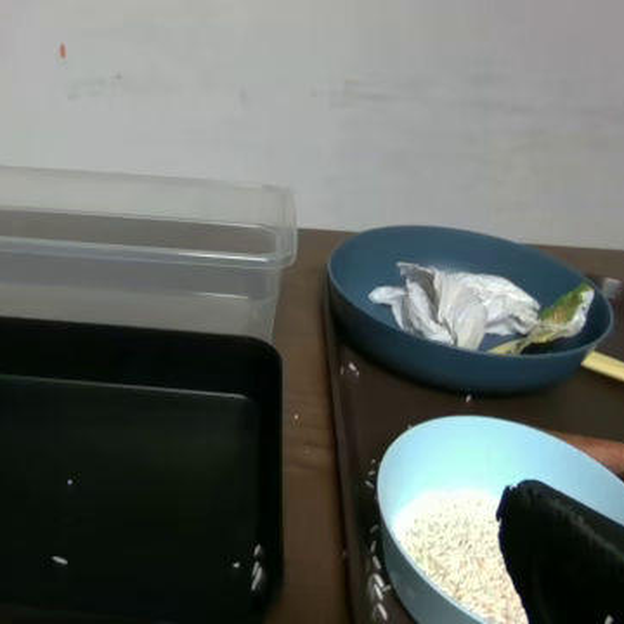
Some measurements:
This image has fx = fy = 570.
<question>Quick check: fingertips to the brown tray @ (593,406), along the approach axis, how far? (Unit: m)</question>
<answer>0.236 m</answer>
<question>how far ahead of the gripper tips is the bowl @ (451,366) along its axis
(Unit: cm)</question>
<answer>23.4 cm</answer>
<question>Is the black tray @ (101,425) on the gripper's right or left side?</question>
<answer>left</answer>
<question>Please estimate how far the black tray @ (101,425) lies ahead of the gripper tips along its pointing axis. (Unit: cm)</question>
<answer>20.1 cm</answer>
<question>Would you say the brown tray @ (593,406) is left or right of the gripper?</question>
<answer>right</answer>
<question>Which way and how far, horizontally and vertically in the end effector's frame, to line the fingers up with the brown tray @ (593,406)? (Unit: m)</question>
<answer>right 0.236 m, then down 0.147 m</answer>
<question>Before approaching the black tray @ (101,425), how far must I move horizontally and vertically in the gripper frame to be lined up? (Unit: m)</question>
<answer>left 0.081 m, then down 0.136 m</answer>
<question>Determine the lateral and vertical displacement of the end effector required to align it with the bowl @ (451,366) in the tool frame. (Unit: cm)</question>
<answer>right 13.5 cm, then down 11.5 cm</answer>
